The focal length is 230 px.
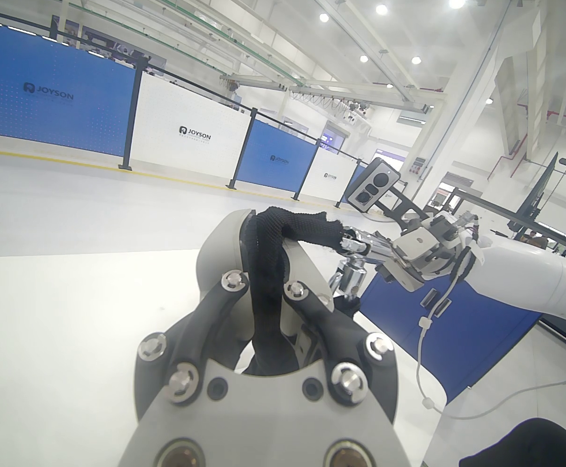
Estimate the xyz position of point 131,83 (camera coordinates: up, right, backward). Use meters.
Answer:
(1.584, -1.594, -2.183)

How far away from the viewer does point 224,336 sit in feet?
0.272

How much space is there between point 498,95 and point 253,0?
5.059m

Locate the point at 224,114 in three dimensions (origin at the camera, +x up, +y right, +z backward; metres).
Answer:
(1.552, -0.767, -2.868)

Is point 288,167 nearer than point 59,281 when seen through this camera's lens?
No

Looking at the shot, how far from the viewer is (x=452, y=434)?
1.132m

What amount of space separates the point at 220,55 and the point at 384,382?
6771 mm

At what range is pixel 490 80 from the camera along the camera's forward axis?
377.9 centimetres

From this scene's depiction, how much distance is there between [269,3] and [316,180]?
3.542 m

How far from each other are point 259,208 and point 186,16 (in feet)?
14.613

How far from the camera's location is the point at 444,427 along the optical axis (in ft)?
3.807

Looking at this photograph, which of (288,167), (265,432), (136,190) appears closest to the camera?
(265,432)

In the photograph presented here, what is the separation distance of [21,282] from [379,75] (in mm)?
6924

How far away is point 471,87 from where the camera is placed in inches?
154.55

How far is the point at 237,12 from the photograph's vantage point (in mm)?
4358

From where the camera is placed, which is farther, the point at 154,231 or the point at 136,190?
the point at 136,190

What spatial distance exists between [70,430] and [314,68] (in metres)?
7.338

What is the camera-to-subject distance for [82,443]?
19.5 centimetres

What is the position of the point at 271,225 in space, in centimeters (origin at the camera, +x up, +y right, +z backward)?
(0.4, -0.6, -11.7)

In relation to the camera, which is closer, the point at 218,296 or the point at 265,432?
the point at 265,432

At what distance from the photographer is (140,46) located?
424.1 cm

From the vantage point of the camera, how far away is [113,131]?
7.729ft

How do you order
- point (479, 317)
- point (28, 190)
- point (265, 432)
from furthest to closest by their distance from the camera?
point (28, 190), point (479, 317), point (265, 432)
